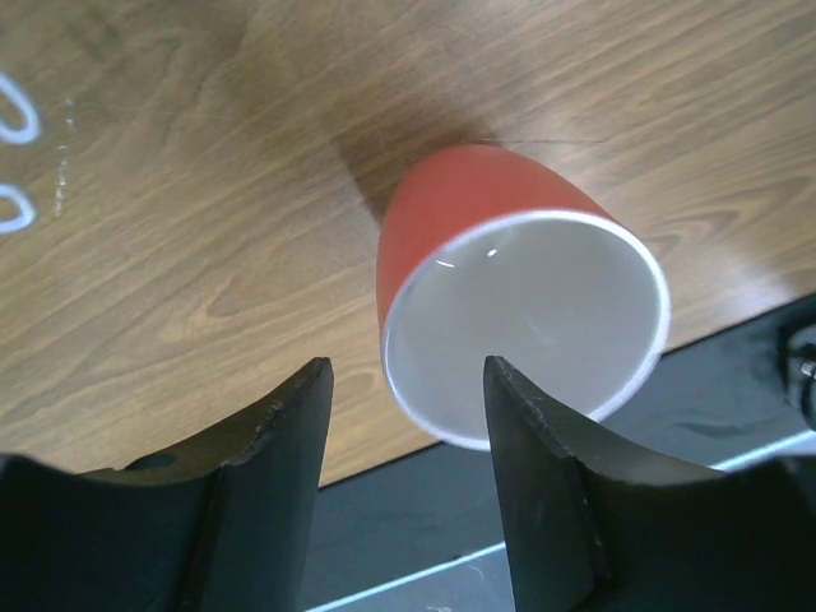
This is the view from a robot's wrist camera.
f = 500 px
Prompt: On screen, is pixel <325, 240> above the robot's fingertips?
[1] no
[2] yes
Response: [2] yes

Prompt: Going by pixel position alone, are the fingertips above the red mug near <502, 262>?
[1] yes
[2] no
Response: [2] no

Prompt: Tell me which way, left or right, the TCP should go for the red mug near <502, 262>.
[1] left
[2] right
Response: [2] right

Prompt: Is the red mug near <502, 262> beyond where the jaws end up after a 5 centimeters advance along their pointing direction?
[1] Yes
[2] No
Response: [1] Yes

